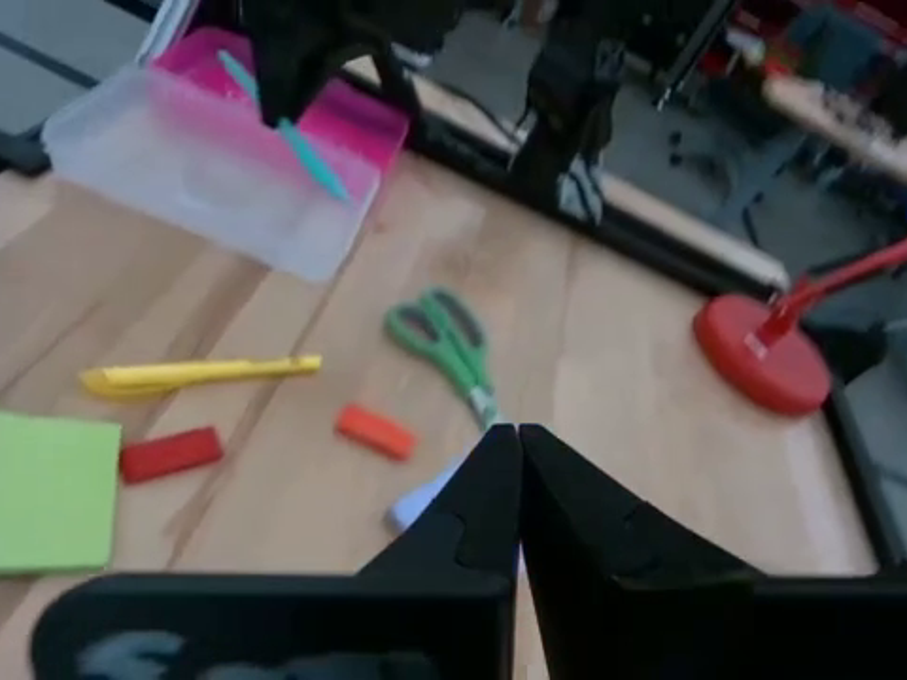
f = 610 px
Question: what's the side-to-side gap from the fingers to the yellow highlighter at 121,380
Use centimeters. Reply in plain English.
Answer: The sideways correction needed to align the end effector with the yellow highlighter at 121,380 is 19.1 cm to the left.

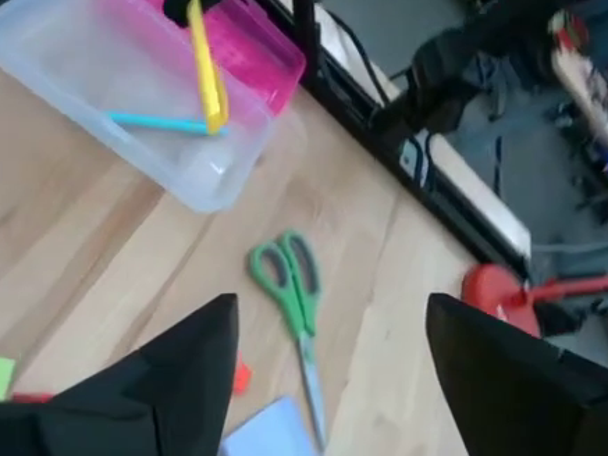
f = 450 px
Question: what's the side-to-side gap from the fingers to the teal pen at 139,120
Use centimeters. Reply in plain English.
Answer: The sideways correction needed to align the end effector with the teal pen at 139,120 is 13.7 cm to the left.

